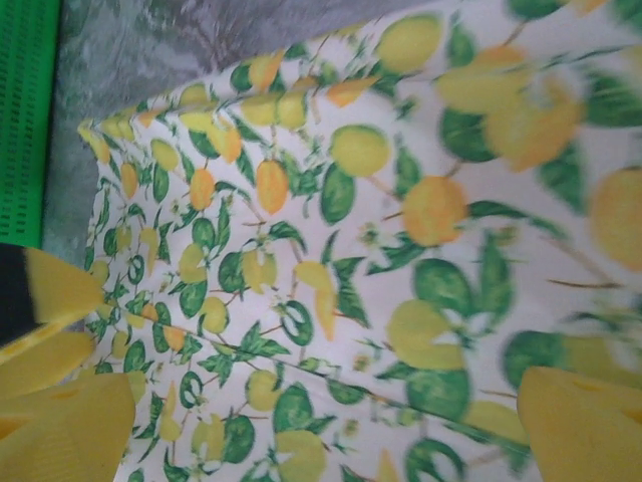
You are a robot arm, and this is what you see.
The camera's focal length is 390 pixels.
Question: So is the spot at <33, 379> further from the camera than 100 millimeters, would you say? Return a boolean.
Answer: true

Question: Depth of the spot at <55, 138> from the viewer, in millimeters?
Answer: The spot at <55, 138> sits about 371 millimeters away.

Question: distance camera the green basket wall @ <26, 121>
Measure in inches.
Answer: It's 14.0 inches away.

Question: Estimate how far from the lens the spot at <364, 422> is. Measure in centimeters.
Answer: About 14.6 centimeters.

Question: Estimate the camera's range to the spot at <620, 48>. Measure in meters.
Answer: The camera is 0.107 meters from the spot at <620, 48>.

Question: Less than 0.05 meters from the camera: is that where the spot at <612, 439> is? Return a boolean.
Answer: false

